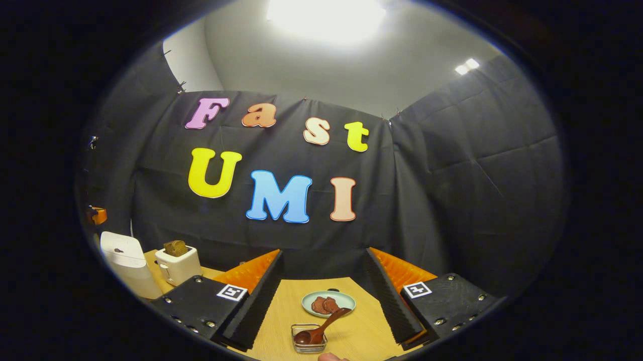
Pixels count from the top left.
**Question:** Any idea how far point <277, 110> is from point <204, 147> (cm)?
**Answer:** 55.5

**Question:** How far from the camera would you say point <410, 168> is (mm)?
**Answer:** 958

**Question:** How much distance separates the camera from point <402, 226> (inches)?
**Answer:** 33.0

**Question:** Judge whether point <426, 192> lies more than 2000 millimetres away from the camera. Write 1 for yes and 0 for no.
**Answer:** 0

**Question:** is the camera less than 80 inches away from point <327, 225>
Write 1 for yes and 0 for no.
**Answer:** 1

